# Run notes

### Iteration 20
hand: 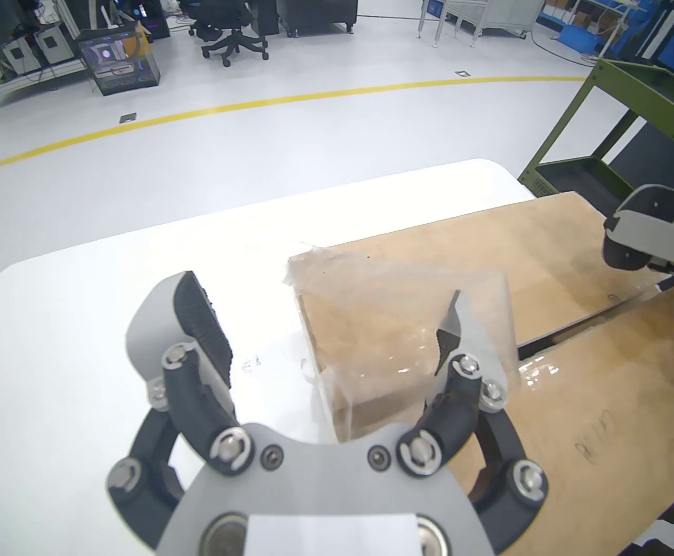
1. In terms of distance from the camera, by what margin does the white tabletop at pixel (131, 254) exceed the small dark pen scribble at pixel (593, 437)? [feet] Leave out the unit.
0.8
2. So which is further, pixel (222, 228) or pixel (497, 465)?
pixel (222, 228)
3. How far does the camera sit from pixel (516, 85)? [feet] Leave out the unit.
7.4
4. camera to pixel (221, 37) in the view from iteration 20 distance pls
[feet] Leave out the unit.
7.3
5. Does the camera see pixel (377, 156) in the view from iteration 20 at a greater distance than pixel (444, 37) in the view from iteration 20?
No

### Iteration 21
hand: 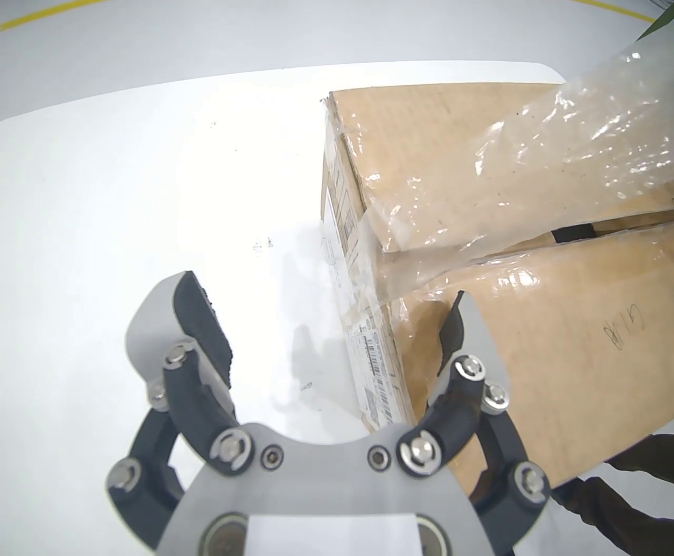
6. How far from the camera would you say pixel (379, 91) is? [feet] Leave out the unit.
0.5
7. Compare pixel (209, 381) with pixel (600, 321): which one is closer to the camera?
pixel (209, 381)
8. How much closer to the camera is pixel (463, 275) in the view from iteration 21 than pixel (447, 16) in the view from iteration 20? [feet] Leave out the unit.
10.2
